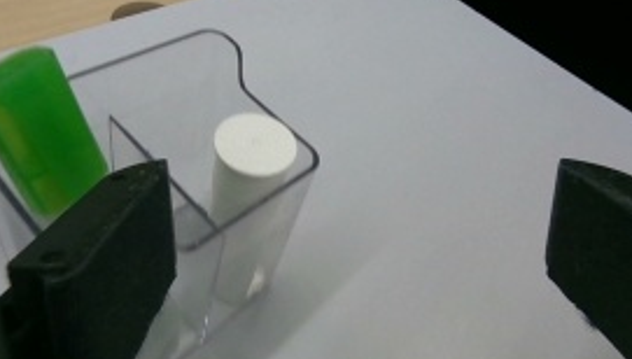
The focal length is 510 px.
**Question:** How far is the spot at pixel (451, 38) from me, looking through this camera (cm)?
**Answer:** about 41.5 centimetres

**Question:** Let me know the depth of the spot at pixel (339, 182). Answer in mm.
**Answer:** about 283 millimetres

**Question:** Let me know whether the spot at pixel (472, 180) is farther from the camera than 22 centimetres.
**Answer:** yep

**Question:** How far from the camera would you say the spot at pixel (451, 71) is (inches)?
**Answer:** about 15.0 inches

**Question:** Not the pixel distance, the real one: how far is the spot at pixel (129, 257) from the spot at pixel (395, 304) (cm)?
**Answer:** about 18.3 centimetres

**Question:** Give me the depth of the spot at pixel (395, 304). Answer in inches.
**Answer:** about 9.6 inches

